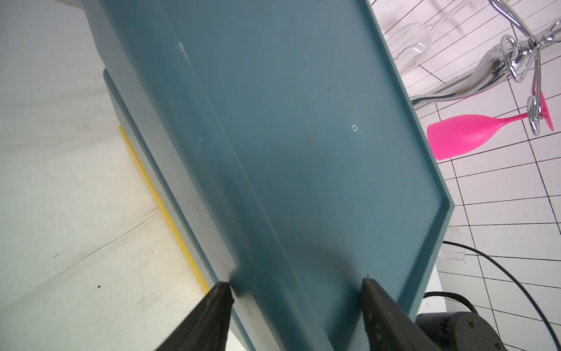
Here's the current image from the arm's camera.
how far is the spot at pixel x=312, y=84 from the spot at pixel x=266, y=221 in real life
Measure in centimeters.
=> 7.4 cm
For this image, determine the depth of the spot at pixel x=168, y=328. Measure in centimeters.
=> 21.9 cm
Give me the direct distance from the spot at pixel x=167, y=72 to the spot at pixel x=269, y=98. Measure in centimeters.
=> 3.9 cm
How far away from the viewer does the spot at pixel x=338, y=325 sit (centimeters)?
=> 8.6 cm
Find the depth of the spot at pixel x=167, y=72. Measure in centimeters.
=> 6.3 cm
